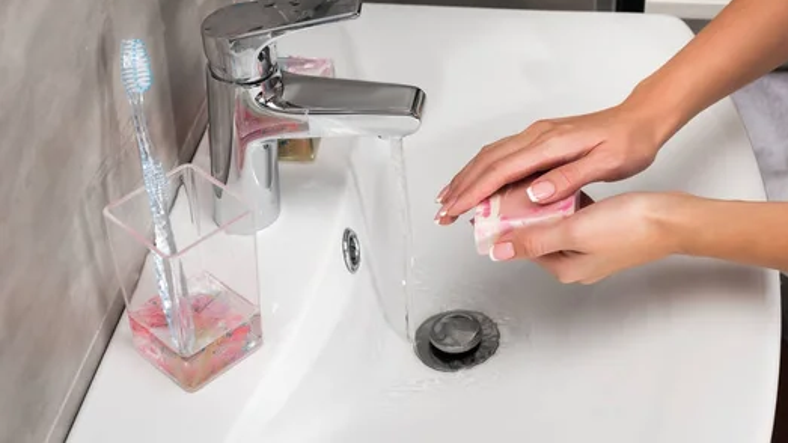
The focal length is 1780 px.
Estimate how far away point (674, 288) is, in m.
1.197
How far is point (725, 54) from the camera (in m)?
1.285
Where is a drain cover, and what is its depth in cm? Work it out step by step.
Pixel: (455, 341)
Endpoints: (415, 347), (497, 333)
Apparent span = sqrt((497 - 415)**2 + (347 - 333)**2) = 83 px
Physical span ~ 5.7 cm
Depth = focal length * physical span / apparent span = 1780 * 5.7 / 83 = 122.2 cm
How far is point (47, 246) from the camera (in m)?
1.059
